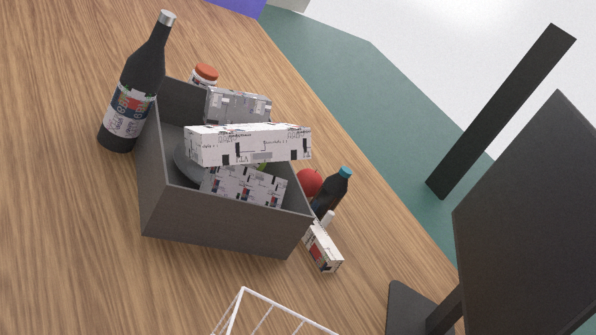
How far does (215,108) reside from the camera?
3.550 feet

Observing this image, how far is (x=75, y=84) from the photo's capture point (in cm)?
118.2

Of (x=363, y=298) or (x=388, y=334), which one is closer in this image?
(x=388, y=334)

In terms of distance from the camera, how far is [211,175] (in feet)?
3.35

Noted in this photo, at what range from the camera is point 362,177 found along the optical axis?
1.56 meters

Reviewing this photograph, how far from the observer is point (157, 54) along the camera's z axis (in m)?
0.97

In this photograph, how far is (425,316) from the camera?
1.13 metres

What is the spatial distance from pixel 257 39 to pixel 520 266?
1515 millimetres

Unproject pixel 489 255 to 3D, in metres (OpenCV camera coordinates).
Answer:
(0.365, 0.168, 0.995)

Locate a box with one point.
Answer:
(235, 107)

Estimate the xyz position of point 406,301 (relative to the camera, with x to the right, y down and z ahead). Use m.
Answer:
(0.237, 0.293, 1.141)

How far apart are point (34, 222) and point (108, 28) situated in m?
0.85

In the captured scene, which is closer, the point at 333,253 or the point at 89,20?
the point at 333,253

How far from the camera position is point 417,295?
1.18 m

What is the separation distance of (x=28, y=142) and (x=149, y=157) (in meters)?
0.22

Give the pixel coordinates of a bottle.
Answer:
(136, 90)

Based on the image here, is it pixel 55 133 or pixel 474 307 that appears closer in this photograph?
pixel 474 307

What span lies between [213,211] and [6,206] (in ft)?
1.06

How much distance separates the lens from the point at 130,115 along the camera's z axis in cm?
101.6
